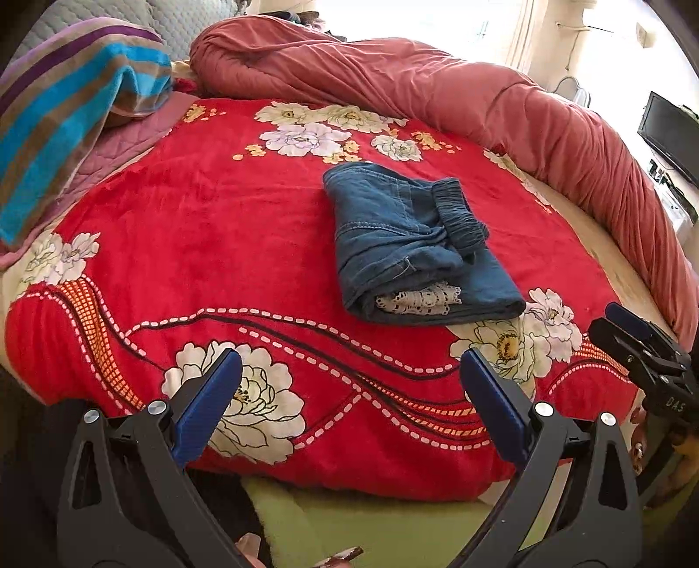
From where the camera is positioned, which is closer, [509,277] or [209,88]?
[509,277]

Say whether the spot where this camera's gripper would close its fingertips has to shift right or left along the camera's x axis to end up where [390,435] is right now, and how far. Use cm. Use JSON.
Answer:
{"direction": "right", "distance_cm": 2.8}

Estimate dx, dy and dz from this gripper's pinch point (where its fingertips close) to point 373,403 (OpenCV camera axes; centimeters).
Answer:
(1.7, 4.9, 3.7)

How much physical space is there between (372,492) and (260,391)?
0.354 feet

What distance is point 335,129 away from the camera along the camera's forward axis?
1.581ft

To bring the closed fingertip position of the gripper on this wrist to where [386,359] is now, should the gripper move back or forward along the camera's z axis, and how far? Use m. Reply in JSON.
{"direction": "forward", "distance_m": 0.059}

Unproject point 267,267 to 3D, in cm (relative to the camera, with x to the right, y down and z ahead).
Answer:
(-7.2, -1.1, 22.9)

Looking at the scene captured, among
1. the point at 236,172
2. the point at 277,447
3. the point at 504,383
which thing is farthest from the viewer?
the point at 236,172

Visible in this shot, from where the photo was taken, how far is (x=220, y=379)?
0.089 meters

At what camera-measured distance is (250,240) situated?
249 mm

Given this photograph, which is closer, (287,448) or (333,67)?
(287,448)

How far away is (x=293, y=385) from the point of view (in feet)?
0.541

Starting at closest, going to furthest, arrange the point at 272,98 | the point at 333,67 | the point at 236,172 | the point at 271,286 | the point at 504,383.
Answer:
the point at 504,383 → the point at 271,286 → the point at 236,172 → the point at 333,67 → the point at 272,98

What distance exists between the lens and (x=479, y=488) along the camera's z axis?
145mm

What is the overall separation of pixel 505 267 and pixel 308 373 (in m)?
0.262

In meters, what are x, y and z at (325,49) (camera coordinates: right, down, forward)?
(-0.064, -0.635, 0.540)

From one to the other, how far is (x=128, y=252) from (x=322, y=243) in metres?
0.208

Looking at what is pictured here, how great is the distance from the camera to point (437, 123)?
1.965 ft

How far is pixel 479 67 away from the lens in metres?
0.545

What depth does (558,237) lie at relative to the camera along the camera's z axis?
378mm

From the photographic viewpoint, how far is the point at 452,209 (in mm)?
251

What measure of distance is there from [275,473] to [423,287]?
175 mm

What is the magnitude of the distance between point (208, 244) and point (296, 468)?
211mm

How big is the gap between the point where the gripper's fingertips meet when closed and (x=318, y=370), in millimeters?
56

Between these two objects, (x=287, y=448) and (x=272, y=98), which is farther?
(x=272, y=98)

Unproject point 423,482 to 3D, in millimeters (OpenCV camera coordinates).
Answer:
(53, 144, 146)

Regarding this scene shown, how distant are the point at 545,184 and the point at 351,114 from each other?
23.95 inches
